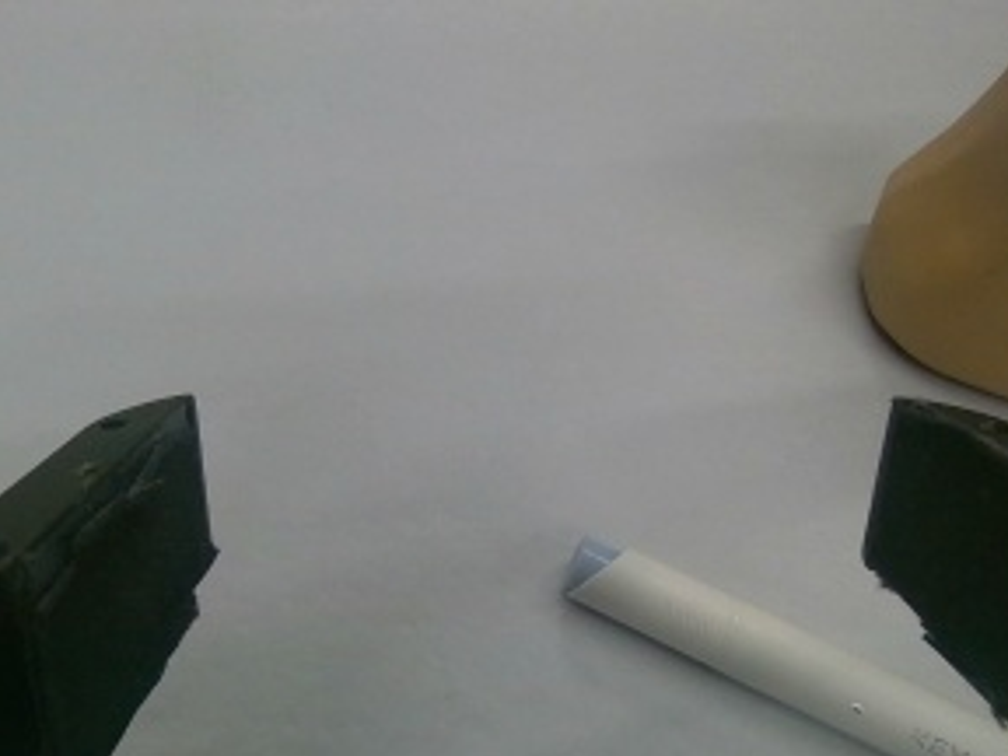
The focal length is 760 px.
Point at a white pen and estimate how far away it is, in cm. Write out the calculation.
Position in the image: (827, 684)
Edge pixels: (865, 740), (894, 680)
Size in the image = √((894 − 865)² + (740 − 680)²) = 67 px
True size ≈ 1.1 cm
Depth = focal length × true size ÷ size in the image = 760 × 1.1 ÷ 67 = 12.5 cm
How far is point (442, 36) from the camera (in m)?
0.24
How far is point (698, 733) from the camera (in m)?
0.13
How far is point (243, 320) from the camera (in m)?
0.17
